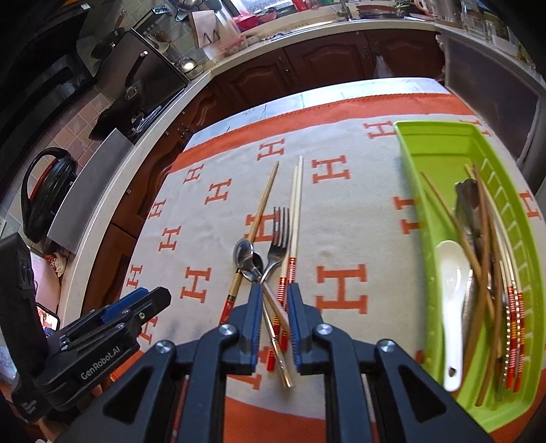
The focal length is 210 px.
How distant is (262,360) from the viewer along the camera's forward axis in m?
0.168

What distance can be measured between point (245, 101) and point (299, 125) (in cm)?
74.5

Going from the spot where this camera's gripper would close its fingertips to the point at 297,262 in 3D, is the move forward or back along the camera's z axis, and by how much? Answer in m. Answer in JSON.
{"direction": "forward", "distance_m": 0.075}

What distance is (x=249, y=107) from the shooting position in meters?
0.896

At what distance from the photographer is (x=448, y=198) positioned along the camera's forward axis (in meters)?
0.161

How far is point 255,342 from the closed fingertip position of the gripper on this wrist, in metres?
0.056

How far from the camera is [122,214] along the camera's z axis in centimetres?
40.9

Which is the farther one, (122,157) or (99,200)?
(122,157)

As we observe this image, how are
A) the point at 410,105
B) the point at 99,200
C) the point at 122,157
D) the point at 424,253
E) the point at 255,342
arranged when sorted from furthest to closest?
the point at 122,157 > the point at 99,200 > the point at 410,105 > the point at 424,253 > the point at 255,342

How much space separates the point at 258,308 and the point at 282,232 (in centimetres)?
13.9

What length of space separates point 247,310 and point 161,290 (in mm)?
104

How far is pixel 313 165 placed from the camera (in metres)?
0.260

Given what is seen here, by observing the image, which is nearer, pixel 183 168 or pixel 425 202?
pixel 425 202

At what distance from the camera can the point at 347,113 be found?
290 millimetres

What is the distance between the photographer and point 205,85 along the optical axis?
2.242 feet

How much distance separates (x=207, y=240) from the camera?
274mm

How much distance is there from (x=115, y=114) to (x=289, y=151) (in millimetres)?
700

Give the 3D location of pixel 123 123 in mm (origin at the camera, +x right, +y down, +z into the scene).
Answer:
(-575, -427, 557)

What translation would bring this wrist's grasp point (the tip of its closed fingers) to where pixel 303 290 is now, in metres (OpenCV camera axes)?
(0.026, 0.015, 0.059)

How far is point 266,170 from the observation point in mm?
294

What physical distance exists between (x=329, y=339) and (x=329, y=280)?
0.112 m

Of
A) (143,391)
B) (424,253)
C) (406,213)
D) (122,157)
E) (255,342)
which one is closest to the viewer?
(143,391)

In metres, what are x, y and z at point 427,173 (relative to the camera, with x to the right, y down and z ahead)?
(0.176, -0.071, 0.183)

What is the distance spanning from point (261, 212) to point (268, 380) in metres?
0.188

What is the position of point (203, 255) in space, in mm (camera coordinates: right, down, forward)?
(-92, 26, 263)

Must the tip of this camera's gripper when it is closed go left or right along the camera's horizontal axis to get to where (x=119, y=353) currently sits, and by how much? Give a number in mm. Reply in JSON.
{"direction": "left", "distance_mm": 90}

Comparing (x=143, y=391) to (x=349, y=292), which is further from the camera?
(x=349, y=292)
